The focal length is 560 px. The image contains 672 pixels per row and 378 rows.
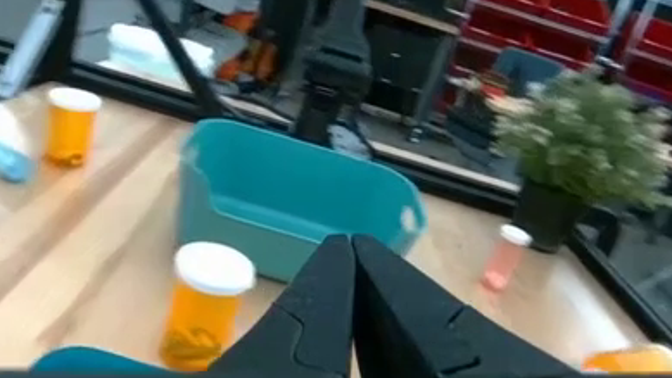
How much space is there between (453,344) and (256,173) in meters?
0.484

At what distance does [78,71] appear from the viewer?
730 millimetres

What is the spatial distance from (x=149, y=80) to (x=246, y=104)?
0.542 feet

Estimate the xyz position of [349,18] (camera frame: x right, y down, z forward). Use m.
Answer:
(0.017, -0.230, 0.744)

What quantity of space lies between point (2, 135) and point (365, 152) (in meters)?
0.448

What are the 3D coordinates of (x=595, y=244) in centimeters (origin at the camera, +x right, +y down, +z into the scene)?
(32.4, 6.8, 73.4)

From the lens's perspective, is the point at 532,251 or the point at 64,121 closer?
the point at 64,121

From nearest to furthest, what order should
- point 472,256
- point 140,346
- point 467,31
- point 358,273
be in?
point 358,273 < point 140,346 < point 472,256 < point 467,31

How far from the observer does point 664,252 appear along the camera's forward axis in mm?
3765

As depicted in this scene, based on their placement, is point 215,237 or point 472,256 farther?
point 472,256

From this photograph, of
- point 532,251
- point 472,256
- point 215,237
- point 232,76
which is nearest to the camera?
point 215,237

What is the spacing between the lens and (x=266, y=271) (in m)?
0.440

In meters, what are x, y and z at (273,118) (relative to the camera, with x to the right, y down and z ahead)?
(-0.092, -0.103, 0.803)

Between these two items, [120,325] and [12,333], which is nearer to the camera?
[12,333]

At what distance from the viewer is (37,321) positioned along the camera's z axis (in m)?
0.321

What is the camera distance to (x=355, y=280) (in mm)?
87

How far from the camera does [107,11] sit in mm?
2974

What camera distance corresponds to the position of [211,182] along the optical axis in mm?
532

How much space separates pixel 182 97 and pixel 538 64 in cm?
294.3

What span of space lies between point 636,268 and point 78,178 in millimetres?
3461

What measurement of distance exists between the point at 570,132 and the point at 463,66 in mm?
3862

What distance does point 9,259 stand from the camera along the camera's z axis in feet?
1.190

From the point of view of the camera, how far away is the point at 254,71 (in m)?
3.580
